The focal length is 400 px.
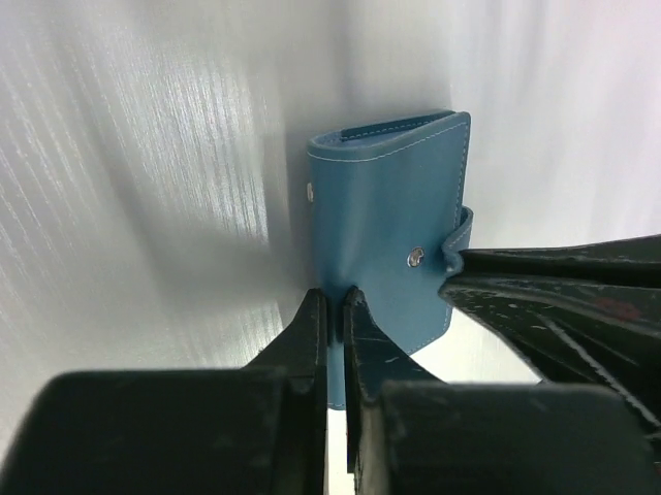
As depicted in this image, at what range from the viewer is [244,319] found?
0.14 m

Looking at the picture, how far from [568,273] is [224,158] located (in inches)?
4.53

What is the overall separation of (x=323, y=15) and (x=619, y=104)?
224 mm

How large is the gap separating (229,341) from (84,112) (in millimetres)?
82

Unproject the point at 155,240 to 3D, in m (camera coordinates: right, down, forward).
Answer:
(-0.050, -0.002, 0.112)

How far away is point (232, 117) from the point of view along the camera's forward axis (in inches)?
4.45

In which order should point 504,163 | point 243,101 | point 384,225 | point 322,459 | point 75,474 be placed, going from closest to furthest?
1. point 75,474
2. point 322,459
3. point 243,101
4. point 384,225
5. point 504,163

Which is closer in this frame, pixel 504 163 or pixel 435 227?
pixel 435 227

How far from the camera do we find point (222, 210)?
0.397 ft

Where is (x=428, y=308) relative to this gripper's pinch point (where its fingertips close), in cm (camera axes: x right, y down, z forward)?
(3.9, 0.7, 2.5)

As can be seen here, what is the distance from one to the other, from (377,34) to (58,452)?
0.14 metres

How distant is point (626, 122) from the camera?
0.26 metres

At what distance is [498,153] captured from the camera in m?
0.19

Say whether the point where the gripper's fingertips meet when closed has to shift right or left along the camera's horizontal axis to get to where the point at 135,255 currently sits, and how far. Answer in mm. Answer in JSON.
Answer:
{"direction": "left", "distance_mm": 56}

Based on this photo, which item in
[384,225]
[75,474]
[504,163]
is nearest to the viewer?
[75,474]

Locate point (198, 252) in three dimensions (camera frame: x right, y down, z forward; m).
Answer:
(-0.041, 0.001, 0.121)

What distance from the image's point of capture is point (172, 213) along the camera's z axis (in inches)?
4.44

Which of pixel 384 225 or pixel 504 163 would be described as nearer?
pixel 384 225

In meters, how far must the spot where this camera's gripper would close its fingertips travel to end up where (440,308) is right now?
0.06

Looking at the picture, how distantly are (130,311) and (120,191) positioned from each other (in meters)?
0.04

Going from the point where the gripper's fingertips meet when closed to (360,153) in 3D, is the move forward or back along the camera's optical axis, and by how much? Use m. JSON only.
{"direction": "back", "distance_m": 0.032}

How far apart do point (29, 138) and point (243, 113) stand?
0.168ft

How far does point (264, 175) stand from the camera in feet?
0.41

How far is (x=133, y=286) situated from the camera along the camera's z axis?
113mm

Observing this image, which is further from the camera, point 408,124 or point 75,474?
point 408,124

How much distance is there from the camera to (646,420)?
0.12m

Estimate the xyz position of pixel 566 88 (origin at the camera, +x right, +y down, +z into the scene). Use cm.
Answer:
(12.0, -8.4, 20.8)
